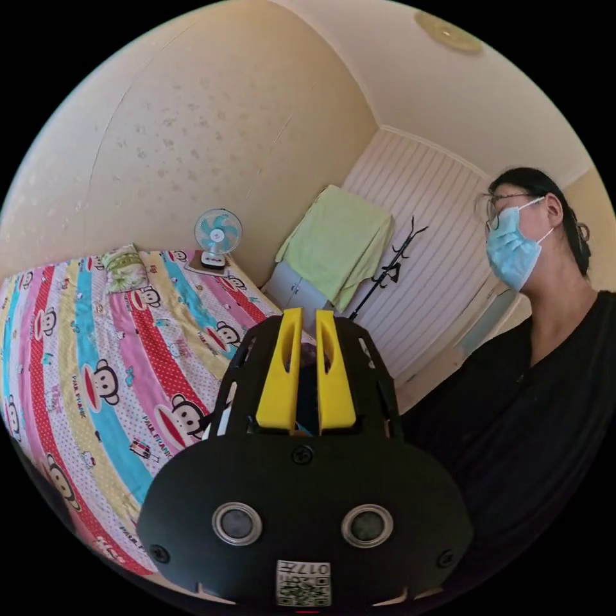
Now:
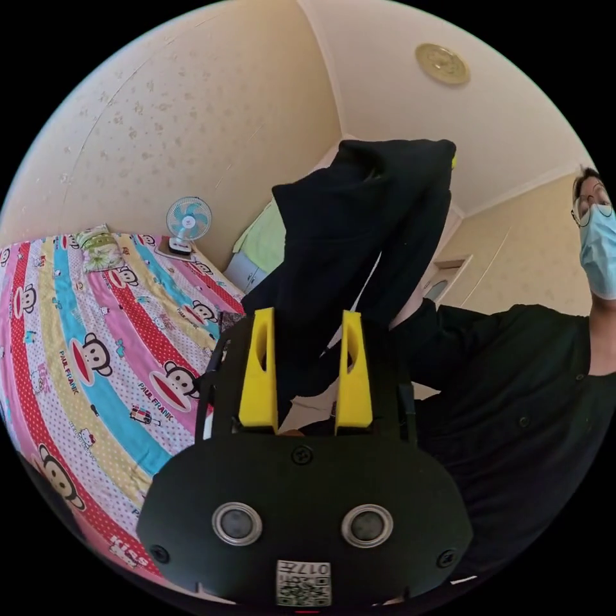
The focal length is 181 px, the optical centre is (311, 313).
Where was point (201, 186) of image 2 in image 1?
[230, 196]
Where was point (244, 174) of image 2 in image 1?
[276, 179]
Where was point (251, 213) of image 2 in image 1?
[291, 220]
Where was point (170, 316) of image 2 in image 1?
[188, 341]
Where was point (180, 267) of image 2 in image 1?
[210, 283]
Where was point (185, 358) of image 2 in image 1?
[196, 391]
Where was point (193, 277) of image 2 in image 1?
[223, 294]
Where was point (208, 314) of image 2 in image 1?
[232, 337]
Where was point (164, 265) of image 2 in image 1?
[193, 282]
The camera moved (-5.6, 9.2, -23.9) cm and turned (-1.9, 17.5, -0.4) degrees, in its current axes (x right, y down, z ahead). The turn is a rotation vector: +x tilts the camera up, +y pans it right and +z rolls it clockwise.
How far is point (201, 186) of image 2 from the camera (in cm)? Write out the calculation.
Match in image 1: (230, 196)
Lens distortion: too large to triangulate
Depth ≈ 127.8 cm
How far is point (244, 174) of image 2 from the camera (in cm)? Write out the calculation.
Match in image 1: (276, 179)
Lens distortion: too large to triangulate
Depth ≈ 158.7 cm
